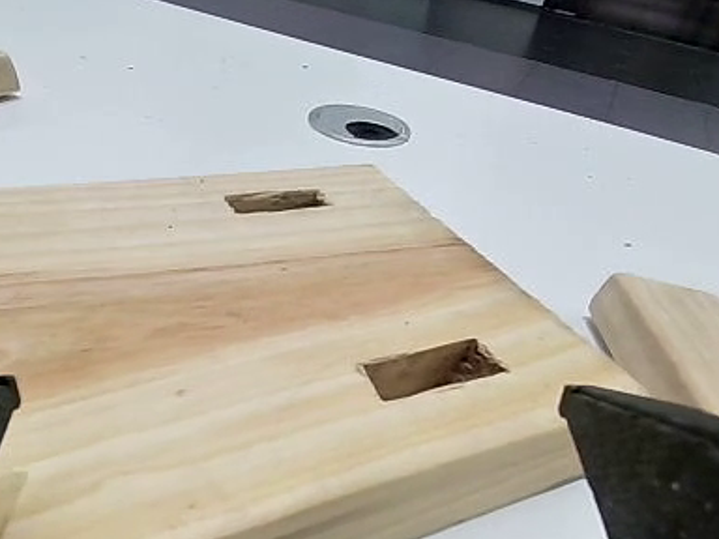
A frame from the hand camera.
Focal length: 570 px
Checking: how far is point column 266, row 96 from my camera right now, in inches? 13.8 inches.
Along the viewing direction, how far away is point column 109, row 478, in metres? 0.096 metres.
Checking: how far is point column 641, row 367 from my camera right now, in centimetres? 18.5 centimetres.
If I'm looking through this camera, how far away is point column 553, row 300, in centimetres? 22.2 centimetres.
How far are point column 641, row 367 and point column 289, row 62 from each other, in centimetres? 31.8 centimetres.
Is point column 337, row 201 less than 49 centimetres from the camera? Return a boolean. True
